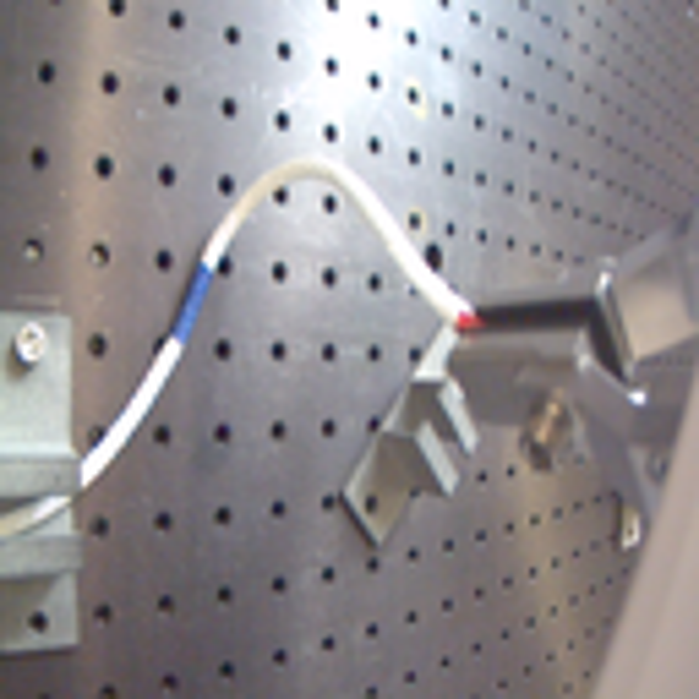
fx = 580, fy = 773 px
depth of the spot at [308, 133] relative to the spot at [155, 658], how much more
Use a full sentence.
Relative to the spot at [155, 658], the spot at [308, 133] is further back by 1.7 in.
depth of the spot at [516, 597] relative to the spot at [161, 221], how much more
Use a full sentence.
Relative to the spot at [161, 221], the spot at [516, 597] is further back by 4.7 in.
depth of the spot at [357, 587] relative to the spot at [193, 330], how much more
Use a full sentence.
Relative to the spot at [193, 330], the spot at [357, 587] is further back by 1.7 in.
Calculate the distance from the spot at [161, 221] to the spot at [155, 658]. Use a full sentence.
The vector from the spot at [161, 221] to the spot at [155, 658] has a length of 4.9 in.
